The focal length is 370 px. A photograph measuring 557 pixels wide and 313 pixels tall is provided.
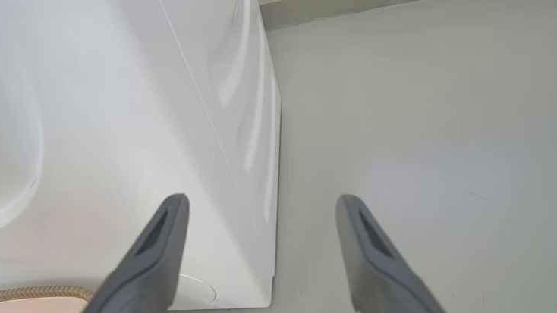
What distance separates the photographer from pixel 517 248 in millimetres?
429

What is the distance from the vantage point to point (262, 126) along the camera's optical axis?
47.8 centimetres

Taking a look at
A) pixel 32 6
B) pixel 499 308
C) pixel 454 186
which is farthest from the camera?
pixel 454 186

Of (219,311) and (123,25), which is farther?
(219,311)

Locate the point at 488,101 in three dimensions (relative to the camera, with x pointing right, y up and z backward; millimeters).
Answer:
(331, 88, -606)

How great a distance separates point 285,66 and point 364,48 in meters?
0.170

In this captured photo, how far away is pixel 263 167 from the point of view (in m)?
0.460

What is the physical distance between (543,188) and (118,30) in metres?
0.514

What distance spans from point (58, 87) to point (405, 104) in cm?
55.5

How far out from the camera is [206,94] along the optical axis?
0.278 m

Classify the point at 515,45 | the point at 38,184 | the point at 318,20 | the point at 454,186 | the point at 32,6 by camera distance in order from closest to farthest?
the point at 32,6 < the point at 38,184 < the point at 454,186 < the point at 515,45 < the point at 318,20

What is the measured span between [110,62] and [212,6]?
5.99 inches

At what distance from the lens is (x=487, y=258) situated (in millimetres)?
428

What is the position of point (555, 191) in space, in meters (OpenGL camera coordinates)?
(0.336, -0.042, -0.470)

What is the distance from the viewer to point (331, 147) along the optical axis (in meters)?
0.600

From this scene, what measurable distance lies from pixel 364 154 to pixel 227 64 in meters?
0.305

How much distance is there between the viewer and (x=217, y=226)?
0.299 meters

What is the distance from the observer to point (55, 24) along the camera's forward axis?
0.585 feet

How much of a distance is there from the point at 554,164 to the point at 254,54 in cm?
41.3

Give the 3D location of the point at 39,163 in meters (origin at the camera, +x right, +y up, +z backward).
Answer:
(-0.174, -0.005, -0.255)

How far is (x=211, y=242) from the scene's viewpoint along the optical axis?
0.317 metres

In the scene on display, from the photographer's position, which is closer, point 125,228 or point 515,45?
point 125,228

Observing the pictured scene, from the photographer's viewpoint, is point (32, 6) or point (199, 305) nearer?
point (32, 6)
